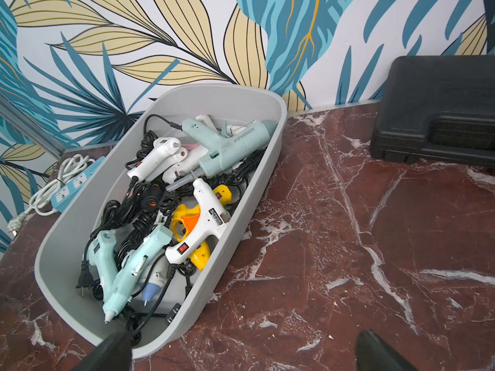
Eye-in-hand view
Q1. What's the lateral misalignment of the white glue gun at [215, 218] relative to the jaws, in centimeters? Count right as positive.
A1. -4.3

Q2. How much farther forward along the tool axis is the white glue gun at [215, 218] than the fingertips, in centimeters?
A2. 26.2

